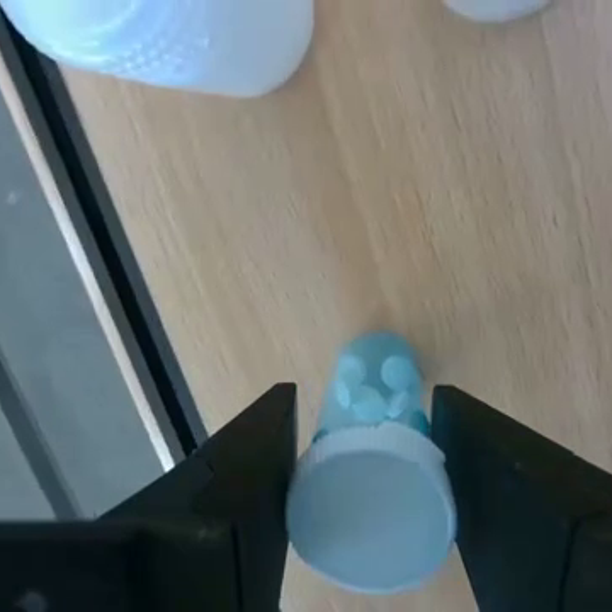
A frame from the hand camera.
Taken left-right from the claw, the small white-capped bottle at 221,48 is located 1.0 inches to the left.
